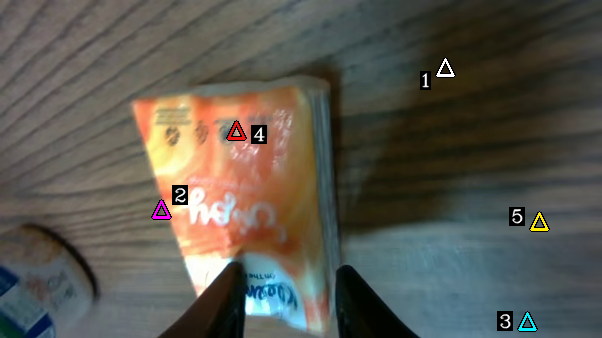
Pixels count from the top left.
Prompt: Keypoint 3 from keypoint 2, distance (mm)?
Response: 144

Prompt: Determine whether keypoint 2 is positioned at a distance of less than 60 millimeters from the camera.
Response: No

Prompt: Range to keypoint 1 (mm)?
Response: 77

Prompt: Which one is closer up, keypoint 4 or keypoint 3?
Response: keypoint 4

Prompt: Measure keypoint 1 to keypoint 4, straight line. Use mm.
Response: 55

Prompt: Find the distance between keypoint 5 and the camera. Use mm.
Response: 84

